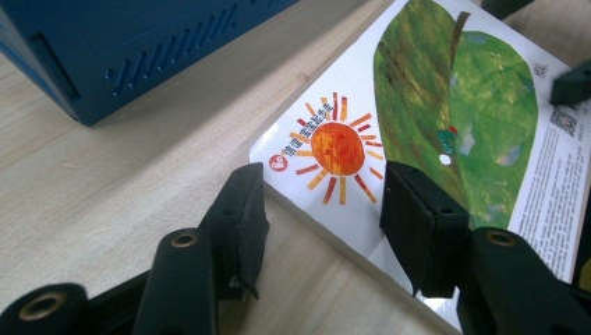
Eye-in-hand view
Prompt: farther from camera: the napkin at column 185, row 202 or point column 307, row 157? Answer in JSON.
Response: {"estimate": null}

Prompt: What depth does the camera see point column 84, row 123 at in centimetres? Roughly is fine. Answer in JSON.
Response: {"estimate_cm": 10}

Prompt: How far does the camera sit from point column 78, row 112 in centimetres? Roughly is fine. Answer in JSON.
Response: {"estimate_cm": 10}

